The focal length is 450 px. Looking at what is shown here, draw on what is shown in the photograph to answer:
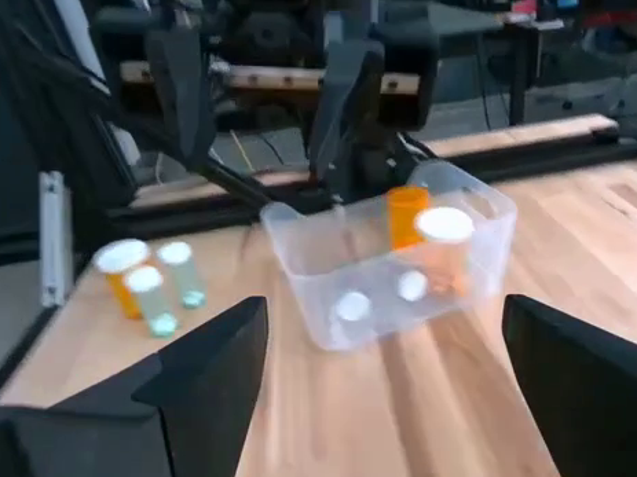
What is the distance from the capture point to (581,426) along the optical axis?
2.88 inches

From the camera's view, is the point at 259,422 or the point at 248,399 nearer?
the point at 248,399

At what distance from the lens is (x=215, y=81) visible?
244 millimetres

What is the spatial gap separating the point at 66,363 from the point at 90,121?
0.900ft

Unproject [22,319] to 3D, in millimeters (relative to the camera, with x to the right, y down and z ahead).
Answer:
(-303, 83, 476)

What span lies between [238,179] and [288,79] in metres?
0.31

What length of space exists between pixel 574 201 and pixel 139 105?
1.511ft

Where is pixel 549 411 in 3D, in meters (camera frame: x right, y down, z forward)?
(0.045, 0.033, 0.083)

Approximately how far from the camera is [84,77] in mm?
480

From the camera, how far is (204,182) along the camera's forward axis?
2.289 ft

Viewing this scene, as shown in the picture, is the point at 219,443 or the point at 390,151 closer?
the point at 219,443

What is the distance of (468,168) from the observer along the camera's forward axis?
0.58 m

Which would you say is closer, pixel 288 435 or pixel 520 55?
pixel 288 435

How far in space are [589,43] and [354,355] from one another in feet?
10.98

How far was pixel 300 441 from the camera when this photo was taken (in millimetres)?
295

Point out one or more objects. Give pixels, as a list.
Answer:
- clear bin (368, 283)

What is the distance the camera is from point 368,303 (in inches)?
13.34

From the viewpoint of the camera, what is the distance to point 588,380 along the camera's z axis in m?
0.07
